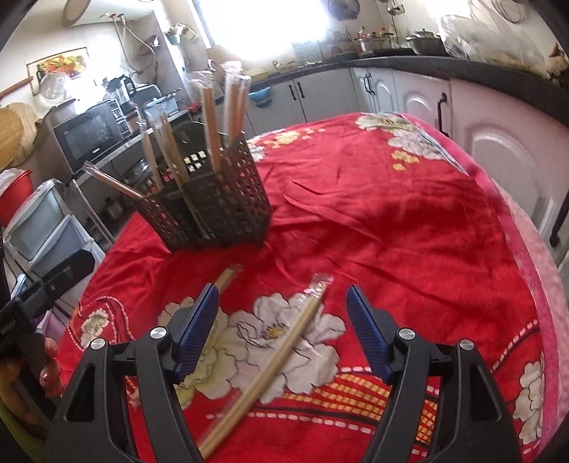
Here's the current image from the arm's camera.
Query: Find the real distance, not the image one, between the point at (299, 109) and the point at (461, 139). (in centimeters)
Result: Somewhere around 133.3cm.
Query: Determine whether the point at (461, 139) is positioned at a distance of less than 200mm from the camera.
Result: No
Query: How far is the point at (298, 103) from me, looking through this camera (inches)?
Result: Its depth is about 56.6in.
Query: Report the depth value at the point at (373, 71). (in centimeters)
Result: Maybe 81.2cm.
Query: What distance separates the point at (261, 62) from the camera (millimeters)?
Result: The depth is 1668mm.
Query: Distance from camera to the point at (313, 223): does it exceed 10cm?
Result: Yes
